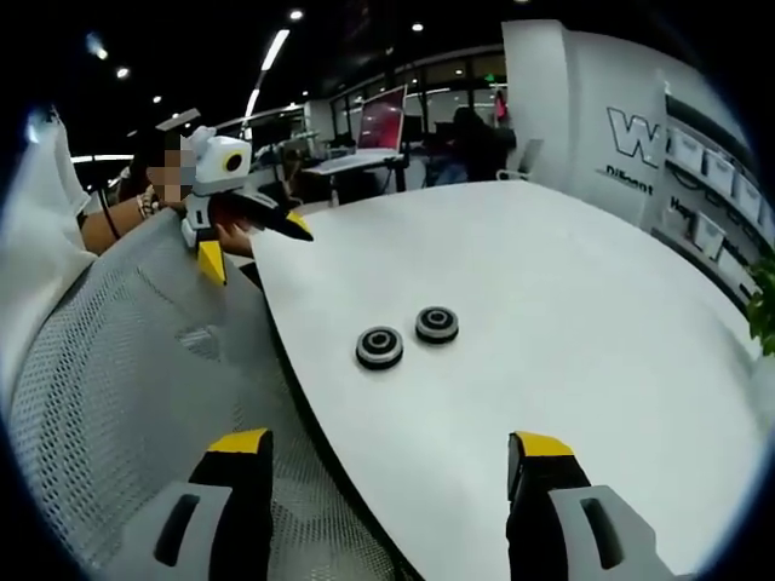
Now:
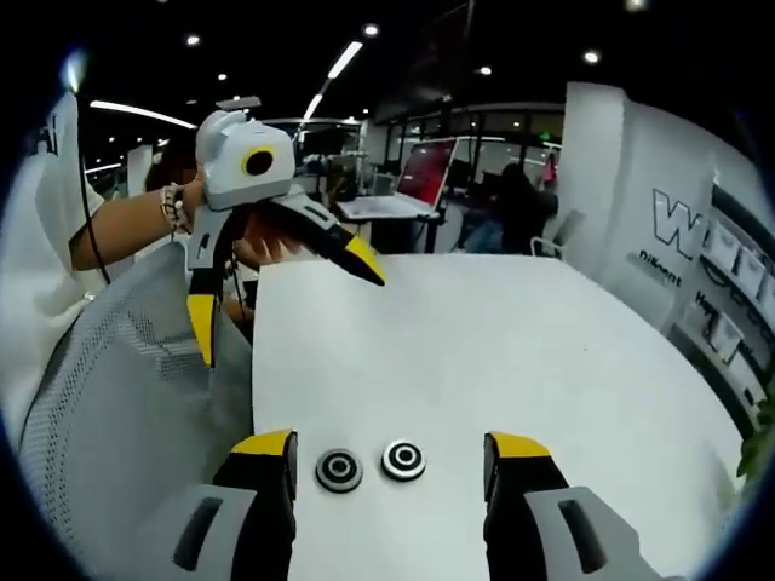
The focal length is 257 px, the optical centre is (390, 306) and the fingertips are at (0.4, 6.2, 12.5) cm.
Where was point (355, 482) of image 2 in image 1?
[395, 353]
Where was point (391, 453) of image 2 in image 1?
[424, 317]
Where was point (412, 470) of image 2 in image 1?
[446, 329]
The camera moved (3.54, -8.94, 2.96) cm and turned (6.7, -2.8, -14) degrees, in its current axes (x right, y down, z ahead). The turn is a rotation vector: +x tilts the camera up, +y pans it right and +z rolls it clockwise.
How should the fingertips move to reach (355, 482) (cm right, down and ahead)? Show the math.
In image 1: (395, 353)
Lens distortion: too large to triangulate
Depth ~ 18.6 cm
Right of the camera ~ -3.1 cm
Down from the camera ~ 15.4 cm
From the fingertips = (right, down, depth) - fingertips = (-3.1, 15.4, 18.6) - (0.4, 6.2, 12.5) = (-3.5, 9.2, 6.1) cm
Between the fingers? no
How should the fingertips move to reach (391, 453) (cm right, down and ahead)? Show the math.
In image 1: (424, 317)
Lens distortion: too large to triangulate
Depth ~ 21.6 cm
Right of the camera ~ 0.1 cm
Down from the camera ~ 13.9 cm
From the fingertips = (right, down, depth) - fingertips = (0.1, 13.9, 21.6) - (0.4, 6.2, 12.5) = (-0.3, 7.7, 9.1) cm
Between the fingers? no
